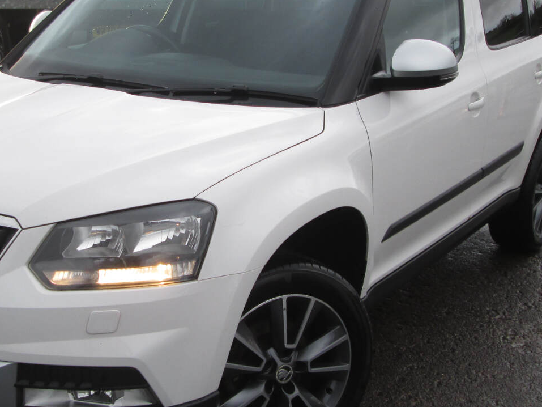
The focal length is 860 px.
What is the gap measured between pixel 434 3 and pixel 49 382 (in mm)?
2373

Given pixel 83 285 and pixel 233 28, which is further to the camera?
pixel 233 28

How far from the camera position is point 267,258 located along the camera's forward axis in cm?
253

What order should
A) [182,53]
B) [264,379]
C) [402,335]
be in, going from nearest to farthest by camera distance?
[264,379] < [182,53] < [402,335]

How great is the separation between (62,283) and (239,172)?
61 centimetres

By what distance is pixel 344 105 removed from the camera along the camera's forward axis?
3.02 m

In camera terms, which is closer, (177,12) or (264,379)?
(264,379)

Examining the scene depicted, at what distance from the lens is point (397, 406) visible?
3437mm

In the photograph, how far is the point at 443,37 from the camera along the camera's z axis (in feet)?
12.4

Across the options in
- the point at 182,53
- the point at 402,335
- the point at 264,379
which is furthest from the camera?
the point at 402,335

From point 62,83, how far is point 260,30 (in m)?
0.79

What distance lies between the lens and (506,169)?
4476mm

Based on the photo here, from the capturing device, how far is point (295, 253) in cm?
278

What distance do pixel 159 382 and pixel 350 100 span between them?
4.13 feet

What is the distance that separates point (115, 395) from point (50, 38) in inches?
77.9

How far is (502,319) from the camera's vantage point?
435 centimetres

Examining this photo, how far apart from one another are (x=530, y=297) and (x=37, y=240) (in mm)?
3118

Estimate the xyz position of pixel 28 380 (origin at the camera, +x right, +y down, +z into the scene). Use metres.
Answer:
(-0.65, 0.48, 2.27)

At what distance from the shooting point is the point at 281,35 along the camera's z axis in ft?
10.7

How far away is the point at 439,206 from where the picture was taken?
3.70 metres

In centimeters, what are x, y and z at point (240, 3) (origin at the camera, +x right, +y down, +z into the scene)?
(-12, -81, 346)

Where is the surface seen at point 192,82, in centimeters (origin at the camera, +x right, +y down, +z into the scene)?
(-29, -44, 311)

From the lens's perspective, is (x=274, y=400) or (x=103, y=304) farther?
(x=274, y=400)
